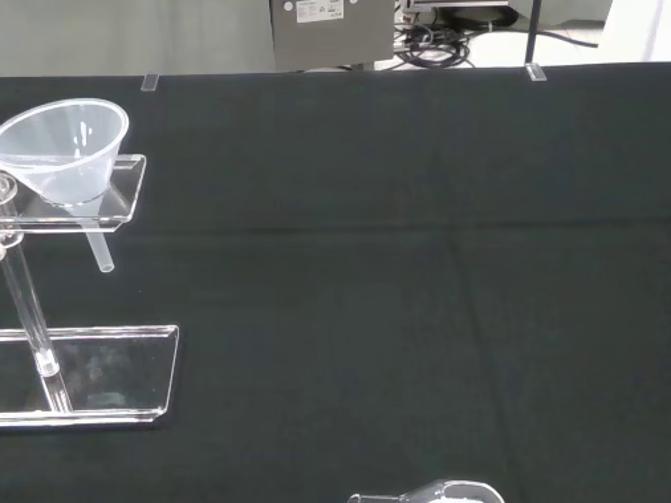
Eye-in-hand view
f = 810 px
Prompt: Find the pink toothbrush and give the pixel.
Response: I don't see a pink toothbrush.

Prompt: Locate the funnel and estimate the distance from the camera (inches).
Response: (60, 150), 22 inches

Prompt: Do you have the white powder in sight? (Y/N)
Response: N

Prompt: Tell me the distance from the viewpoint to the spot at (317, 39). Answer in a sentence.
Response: The distance between the camera and the spot at (317, 39) comes out to 68 inches.

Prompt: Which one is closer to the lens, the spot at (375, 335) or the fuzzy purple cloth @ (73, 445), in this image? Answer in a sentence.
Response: I can't answer that: there isn't a fuzzy purple cloth in the photo.

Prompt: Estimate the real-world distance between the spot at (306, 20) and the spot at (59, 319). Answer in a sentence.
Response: The spot at (59, 319) lies at a distance from the spot at (306, 20) of about 45 inches.

